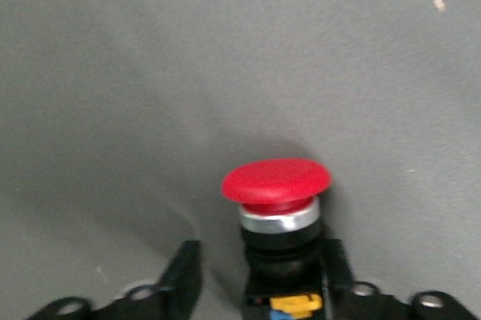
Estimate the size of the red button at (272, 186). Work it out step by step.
Real size ≈ 3.8 cm
Endpoints: (223, 191), (329, 181)
Size in the image = √((329 − 223)² + (191 − 181)²) = 106 px
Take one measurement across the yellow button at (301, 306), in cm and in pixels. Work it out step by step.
Real size ≈ 1.5 cm
Endpoints: (275, 309), (321, 304)
Size in the image = √((321 − 275)² + (309 − 304)²) = 46 px
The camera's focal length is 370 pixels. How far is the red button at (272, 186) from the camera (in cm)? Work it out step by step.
Distance = focal length × real size ÷ size in the image = 370 × 3.8 ÷ 106 = 13.3 cm
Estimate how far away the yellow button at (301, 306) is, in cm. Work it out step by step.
Distance = focal length × real size ÷ size in the image = 370 × 1.5 ÷ 46 = 12.1 cm
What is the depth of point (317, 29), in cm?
14.3
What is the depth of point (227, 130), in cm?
15.2
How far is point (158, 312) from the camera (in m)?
0.105
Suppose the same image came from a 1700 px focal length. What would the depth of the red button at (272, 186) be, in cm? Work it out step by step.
Distance = focal length × real size ÷ size in the image = 1700 × 3.8 ÷ 106 = 60.9 cm
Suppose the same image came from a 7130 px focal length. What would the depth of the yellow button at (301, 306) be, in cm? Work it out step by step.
Distance = focal length × real size ÷ size in the image = 7130 × 1.5 ÷ 46 = 232.5 cm
